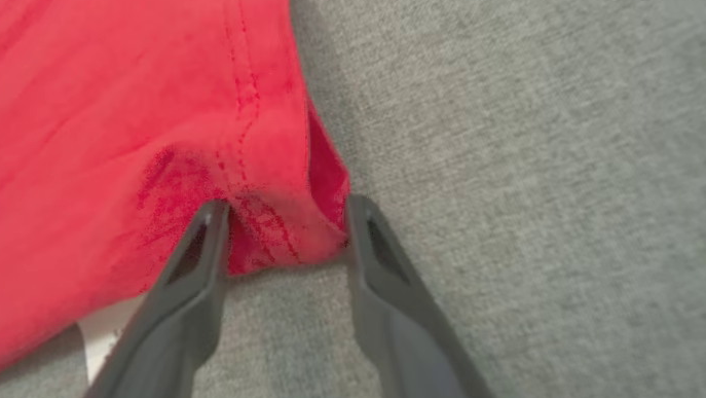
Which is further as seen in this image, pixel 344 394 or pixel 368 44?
pixel 368 44

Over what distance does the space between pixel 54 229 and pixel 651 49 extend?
0.508 ft

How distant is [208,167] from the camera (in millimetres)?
120

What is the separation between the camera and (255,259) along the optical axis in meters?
0.112

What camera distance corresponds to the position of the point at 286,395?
0.327 feet

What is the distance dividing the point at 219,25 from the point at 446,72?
0.229ft

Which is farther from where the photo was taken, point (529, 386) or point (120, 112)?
point (120, 112)

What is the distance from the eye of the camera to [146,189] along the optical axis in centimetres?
13.0

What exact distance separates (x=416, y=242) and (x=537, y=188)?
2.4 cm

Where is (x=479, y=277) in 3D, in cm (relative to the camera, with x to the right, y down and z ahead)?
(2.2, 1.4, 9.7)

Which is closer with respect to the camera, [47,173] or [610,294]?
[610,294]

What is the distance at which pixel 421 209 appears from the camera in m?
0.103

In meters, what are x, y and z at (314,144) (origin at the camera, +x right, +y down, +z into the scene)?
(-0.009, -0.012, 0.114)

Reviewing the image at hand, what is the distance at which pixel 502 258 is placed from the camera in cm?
9.7

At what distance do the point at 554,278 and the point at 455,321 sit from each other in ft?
0.059

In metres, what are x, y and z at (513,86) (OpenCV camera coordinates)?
(0.031, -0.022, 0.106)

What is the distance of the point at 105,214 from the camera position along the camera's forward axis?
0.135 metres

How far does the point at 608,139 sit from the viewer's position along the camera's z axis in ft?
0.321

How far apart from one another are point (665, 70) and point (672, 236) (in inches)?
1.21

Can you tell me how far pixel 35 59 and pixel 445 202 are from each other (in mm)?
167

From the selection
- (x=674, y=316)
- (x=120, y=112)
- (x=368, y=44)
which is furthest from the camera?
(x=120, y=112)

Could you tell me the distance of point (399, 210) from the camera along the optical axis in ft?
0.344

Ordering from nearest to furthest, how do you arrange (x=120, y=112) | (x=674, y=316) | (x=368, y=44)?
(x=674, y=316)
(x=368, y=44)
(x=120, y=112)
